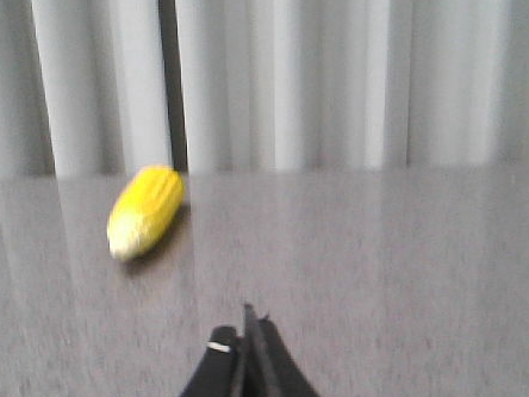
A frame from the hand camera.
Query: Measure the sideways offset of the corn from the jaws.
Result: 8.1 centimeters left
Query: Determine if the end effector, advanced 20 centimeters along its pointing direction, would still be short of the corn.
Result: Yes
